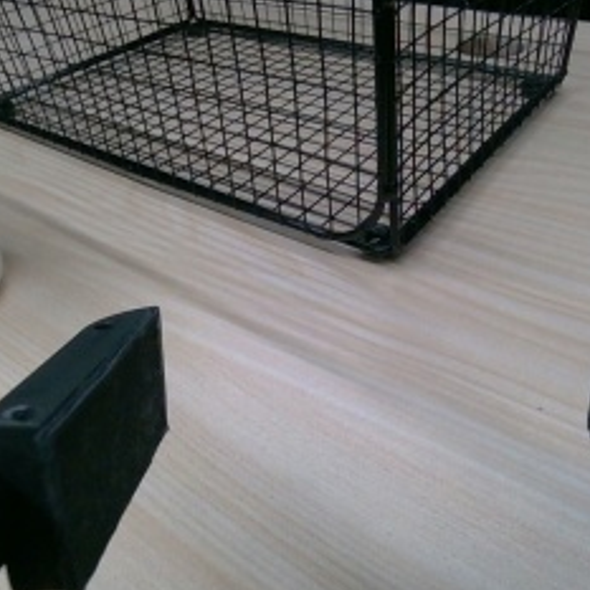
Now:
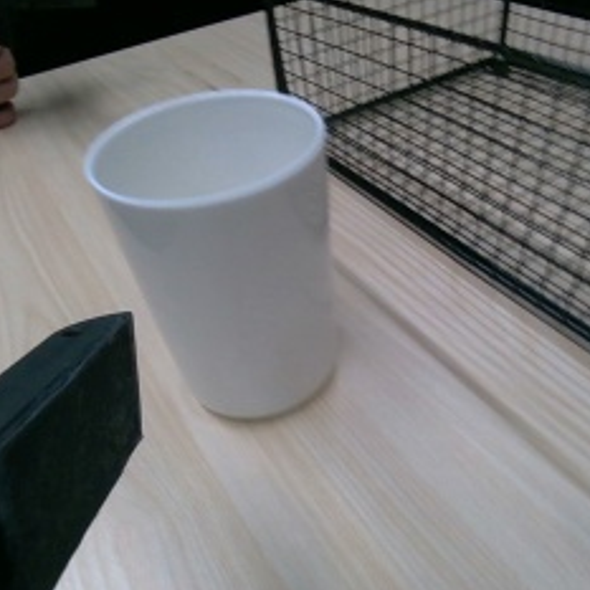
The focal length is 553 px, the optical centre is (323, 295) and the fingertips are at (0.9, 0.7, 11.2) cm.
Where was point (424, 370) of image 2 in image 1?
[93, 267]
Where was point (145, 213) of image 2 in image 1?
out of view
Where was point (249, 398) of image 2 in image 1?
out of view
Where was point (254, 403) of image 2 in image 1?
out of view
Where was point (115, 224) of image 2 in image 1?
out of view
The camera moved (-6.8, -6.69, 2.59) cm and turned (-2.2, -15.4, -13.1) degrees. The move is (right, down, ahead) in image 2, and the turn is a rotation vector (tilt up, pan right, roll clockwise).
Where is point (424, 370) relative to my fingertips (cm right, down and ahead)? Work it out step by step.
In image 1: (93, 267)
Lens distortion: small
Without the rotation = (93, 267) rotated by (2.2, 15.4, 13.1) degrees = (265, 216)
Disparity in x = 265 - 424 = -159 px
Pixels from centre = 265 - 323 = -58 px
Depth = (focal length * move right - pixels from centre * move ahead) / disparity = (553 * (-6.8) - (-58) * 2.59) / (-159) = (-3760.4 - (-150.22)) / (-159) = -3610.18 / (-159) = 22.7 cm
Right of the camera = (x - centre x) * depth / focal length = (424 - 323) * 22.7 / 553 = 4.1 cm
Down from the camera = (y - centre y) * depth / focal length = (370 - 295) * 22.7 / 553 = 3.1 cm
From the fingertips = (right, down, depth) - fingertips = (4.1, 3.1, 22.7) - (0.9, 0.7, 11.2) = (3.2, 2.4, 11.5) cm
If I closed now, would that point be between the fingertips? no
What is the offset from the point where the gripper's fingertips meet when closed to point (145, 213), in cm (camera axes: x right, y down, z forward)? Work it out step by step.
In image 1: out of view, so can't triangulate
Depth by eye ≈ 14.3 cm
Right of the camera = (x - centre x) * depth / focal length = (145 - 323) * 14.3 / 553 = -4.6 cm
Down from the camera = (y - centre y) * depth / focal length = (213 - 295) * 14.3 / 553 = -2.1 cm
From the fingertips = (right, down, depth) - fingertips = (-4.6, -2.1, 14.3) - (0.9, 0.7, 11.2) = (-5.5, -2.8, 3.1) cm
If I closed now, would that point be between the fingertips? no
